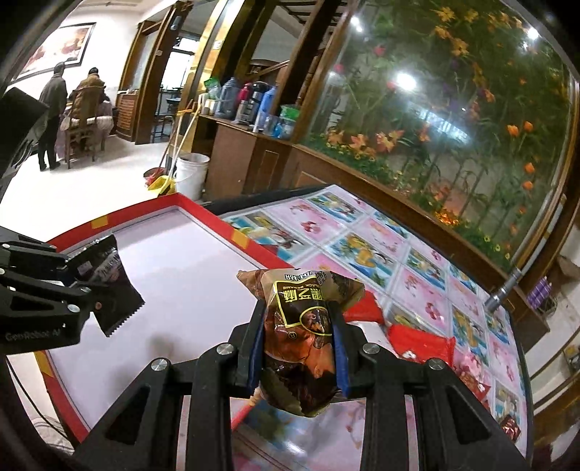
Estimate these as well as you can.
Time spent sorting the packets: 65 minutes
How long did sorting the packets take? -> 65 minutes
Determine whether the spot at [305, 319] is positioned at a distance of less than 62mm from the camera. -> no
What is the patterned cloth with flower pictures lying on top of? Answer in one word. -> Table
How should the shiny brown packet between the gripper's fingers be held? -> Grip it gently but firmly so the wrapper doesn't slip, tear or get its contents crushed.
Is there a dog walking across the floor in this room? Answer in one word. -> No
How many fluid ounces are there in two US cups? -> 16 fluid ounces
